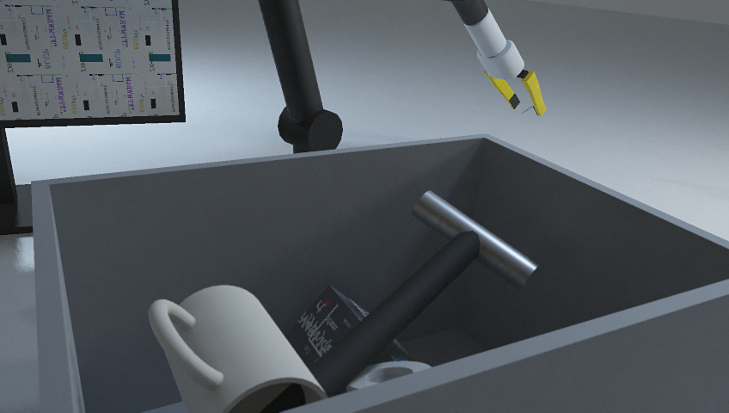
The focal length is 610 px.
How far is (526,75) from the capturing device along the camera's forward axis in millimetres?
1065

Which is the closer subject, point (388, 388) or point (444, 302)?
point (388, 388)

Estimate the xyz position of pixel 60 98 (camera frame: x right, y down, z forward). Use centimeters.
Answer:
(-42.5, -15.1, 85.7)

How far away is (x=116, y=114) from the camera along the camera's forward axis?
88.8 centimetres

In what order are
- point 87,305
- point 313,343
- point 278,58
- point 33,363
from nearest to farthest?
point 87,305, point 313,343, point 33,363, point 278,58

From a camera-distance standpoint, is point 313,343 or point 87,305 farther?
point 313,343

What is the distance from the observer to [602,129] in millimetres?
1504

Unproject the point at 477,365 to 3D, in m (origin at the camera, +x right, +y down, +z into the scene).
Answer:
(0.049, 0.069, 0.266)

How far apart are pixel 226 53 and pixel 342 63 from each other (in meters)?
0.427

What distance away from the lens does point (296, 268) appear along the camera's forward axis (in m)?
0.549

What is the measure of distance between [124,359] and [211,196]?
0.508 ft

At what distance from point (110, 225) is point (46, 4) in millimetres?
503

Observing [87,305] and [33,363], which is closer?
[87,305]

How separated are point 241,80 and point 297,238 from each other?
4.484 feet

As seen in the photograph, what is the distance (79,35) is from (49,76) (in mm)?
70

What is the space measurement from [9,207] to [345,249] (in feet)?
1.937

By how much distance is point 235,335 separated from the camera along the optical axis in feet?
1.129

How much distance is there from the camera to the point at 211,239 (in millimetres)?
500

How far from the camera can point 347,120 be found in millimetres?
1463

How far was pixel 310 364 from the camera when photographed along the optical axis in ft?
1.663

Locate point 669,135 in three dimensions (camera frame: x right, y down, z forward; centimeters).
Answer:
(73.8, -17.2, 148.4)

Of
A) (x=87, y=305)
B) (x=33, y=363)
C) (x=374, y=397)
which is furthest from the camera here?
(x=33, y=363)

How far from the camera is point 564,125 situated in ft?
4.997
